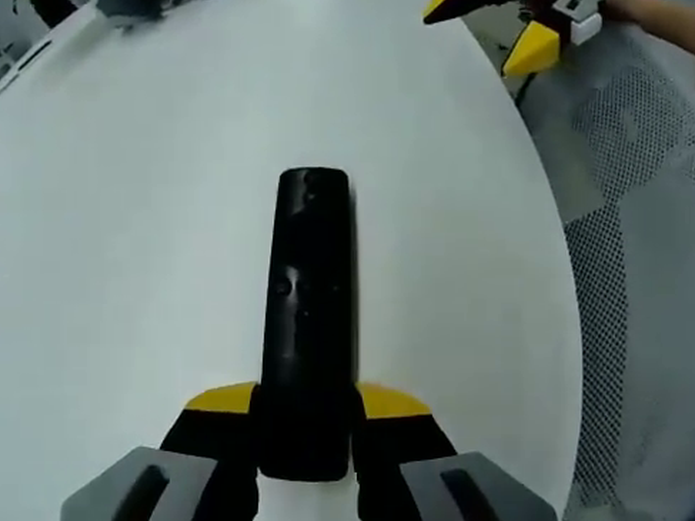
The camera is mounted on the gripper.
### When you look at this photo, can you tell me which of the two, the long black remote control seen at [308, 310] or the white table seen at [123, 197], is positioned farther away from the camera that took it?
The more distant is the white table.

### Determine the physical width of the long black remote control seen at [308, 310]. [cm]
That'd be about 3.7 cm.

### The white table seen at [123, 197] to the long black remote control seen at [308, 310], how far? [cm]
About 15.0 cm apart.

